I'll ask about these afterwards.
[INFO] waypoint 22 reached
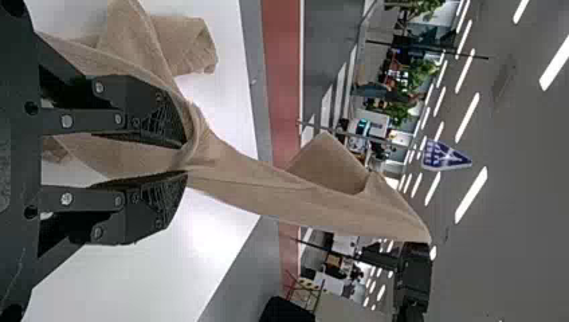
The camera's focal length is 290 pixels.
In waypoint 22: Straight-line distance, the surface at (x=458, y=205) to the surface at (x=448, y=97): 5.05 m.
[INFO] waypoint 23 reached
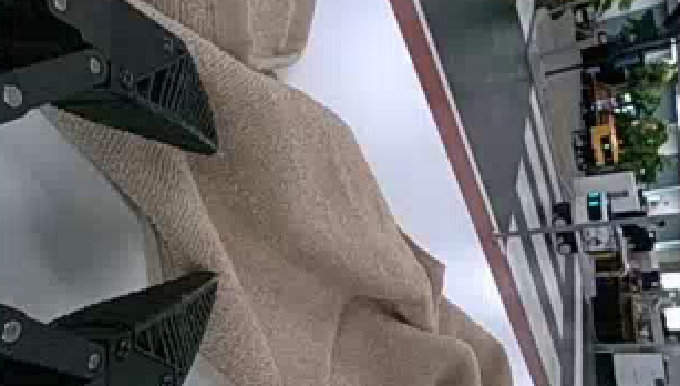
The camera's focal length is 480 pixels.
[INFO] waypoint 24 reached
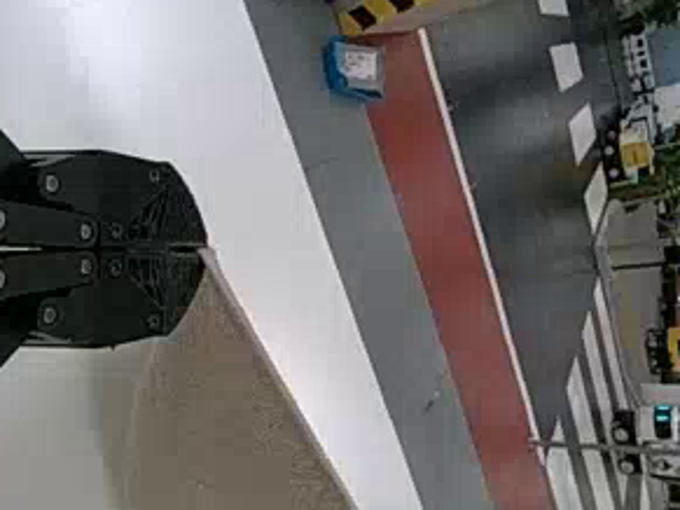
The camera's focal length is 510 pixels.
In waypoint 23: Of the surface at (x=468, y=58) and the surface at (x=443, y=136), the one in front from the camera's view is the surface at (x=443, y=136).
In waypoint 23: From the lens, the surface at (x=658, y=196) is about 10.51 m away.
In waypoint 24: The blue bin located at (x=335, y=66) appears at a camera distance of 2.06 m.
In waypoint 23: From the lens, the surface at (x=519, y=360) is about 0.70 m away.
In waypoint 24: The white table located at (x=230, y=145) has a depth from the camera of 0.56 m.
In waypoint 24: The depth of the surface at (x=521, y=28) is 4.91 m.
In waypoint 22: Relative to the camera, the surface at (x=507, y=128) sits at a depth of 4.18 m.
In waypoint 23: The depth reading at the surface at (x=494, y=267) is 3.47 m.
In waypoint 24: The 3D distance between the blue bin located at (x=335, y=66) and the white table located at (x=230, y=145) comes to 1.64 m.
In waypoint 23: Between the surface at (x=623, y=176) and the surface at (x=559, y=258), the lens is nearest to the surface at (x=559, y=258).
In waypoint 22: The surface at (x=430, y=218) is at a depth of 7.43 m.
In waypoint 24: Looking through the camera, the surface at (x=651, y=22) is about 12.40 m away.
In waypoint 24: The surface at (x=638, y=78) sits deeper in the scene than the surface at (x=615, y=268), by 6.67 m.
